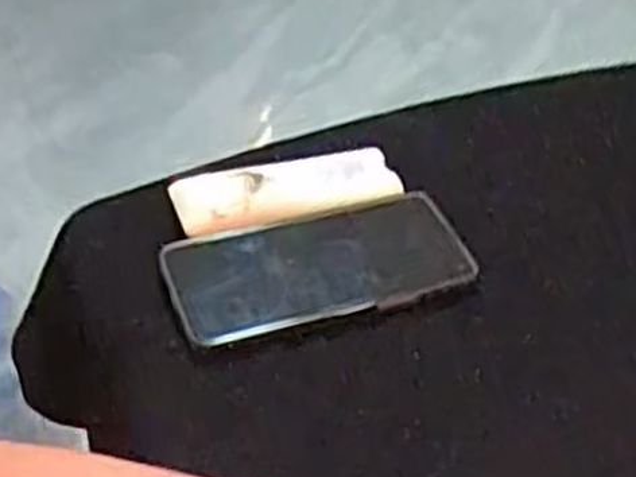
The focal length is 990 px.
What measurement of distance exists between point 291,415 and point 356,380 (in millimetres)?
49

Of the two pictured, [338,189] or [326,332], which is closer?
[326,332]

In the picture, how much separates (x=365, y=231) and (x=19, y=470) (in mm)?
240

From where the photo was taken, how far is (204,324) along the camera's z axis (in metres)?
0.505

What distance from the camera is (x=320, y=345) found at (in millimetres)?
519

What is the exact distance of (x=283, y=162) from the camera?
58.9 cm

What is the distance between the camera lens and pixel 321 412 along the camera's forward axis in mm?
566

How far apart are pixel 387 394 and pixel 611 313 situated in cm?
15.3

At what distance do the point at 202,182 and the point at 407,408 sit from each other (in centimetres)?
17.7

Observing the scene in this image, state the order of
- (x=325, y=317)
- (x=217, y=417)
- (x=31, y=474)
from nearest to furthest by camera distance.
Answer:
1. (x=31, y=474)
2. (x=325, y=317)
3. (x=217, y=417)

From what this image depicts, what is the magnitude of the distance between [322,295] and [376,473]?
0.149 meters

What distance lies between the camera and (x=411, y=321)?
52.7 cm

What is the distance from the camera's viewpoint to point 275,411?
1.865 ft

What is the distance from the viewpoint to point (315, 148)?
2.060 ft

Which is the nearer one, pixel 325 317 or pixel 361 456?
pixel 325 317

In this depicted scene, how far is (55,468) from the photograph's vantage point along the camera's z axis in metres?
0.397

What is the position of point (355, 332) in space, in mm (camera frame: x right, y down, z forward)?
(20, 49, 519)

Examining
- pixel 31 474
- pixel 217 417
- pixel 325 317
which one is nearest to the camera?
pixel 31 474

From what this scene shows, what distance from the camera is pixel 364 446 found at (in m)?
0.590

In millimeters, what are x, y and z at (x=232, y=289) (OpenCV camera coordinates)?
(-44, 26, 512)

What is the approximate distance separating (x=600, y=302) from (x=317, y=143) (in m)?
0.202

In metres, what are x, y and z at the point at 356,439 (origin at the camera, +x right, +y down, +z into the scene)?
(0.023, 0.120, 0.585)
